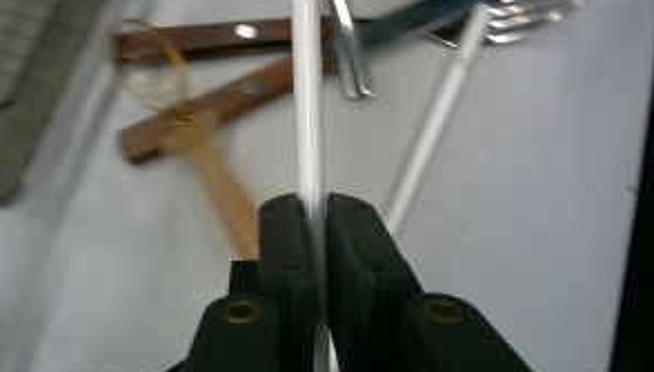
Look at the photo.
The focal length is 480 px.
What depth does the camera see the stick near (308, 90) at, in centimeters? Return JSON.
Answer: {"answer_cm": 10}
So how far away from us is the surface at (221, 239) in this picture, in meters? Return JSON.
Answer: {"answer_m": 0.20}
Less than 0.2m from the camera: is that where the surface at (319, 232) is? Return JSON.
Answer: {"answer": true}
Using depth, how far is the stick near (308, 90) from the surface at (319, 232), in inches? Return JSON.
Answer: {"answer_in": 1}
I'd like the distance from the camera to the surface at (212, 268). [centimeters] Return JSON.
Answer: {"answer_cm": 20}
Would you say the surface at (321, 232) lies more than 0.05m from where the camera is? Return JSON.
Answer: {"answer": true}
